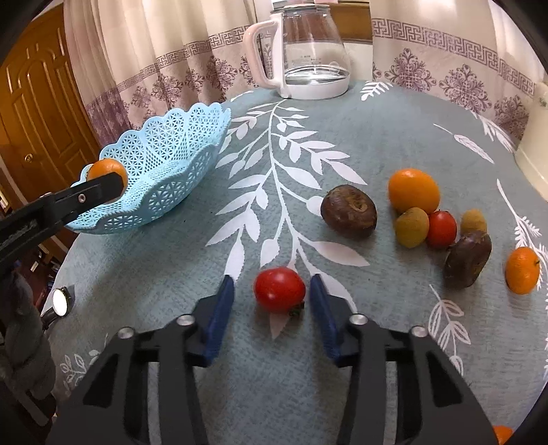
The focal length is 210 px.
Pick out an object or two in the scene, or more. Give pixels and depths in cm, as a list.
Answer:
- grey-green leaf-print cloth (377, 137): 21.1 cm
- small red tomato (279, 289): 10.8 cm

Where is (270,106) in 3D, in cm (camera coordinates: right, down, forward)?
(-0.3, -19.6, 31.0)

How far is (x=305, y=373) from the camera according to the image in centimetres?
9.3

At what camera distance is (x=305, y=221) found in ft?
0.52

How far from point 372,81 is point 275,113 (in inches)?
10.58

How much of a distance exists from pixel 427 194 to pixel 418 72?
1.469 feet

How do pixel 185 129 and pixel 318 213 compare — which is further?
pixel 185 129

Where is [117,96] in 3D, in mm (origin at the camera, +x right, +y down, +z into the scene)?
(-944, -791, 845)

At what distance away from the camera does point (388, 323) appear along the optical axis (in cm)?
10.1

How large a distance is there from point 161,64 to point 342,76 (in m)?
0.64

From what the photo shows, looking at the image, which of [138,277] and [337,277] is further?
[138,277]

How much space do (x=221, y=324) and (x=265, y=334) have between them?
0.04 metres

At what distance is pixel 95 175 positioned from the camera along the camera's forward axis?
111mm

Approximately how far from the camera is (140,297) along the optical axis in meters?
0.14

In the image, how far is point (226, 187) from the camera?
0.20 metres

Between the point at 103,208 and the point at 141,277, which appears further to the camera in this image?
the point at 103,208

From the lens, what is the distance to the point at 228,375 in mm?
97

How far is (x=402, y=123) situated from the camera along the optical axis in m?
0.23
